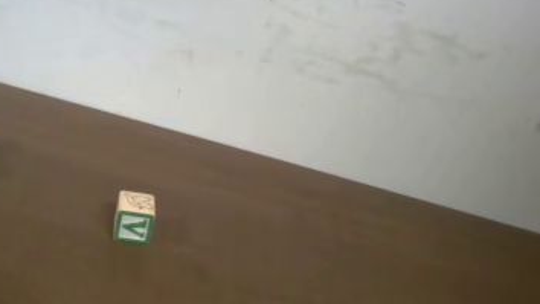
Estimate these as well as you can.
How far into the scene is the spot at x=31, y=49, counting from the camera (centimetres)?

Approx. 57.8 centimetres.

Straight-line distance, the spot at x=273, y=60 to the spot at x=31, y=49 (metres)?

Approx. 0.294 metres.

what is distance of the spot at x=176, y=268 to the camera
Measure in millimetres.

Approx. 382 millimetres.

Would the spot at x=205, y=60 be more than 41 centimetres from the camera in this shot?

Yes.

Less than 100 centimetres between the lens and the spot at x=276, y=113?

Yes.

